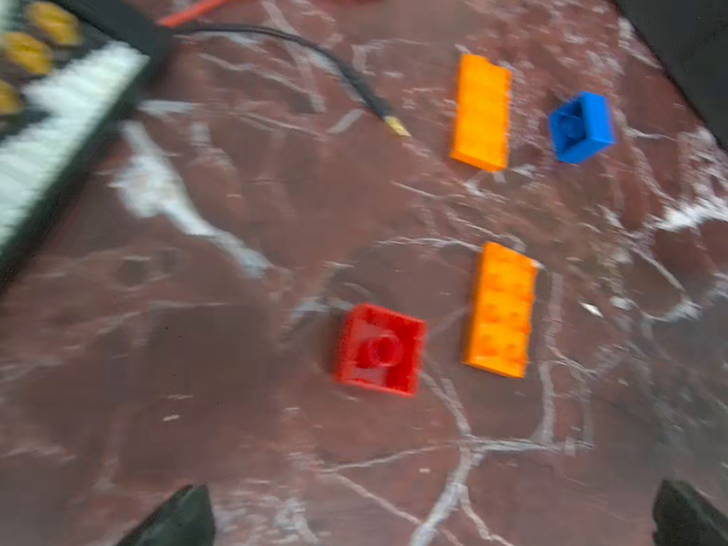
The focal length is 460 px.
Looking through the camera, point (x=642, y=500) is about 0.262 m away.
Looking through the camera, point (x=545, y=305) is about 0.264 m away.
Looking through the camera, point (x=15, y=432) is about 0.176 m away.
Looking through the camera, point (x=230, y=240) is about 0.210 m away.
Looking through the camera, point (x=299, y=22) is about 0.239 m away.
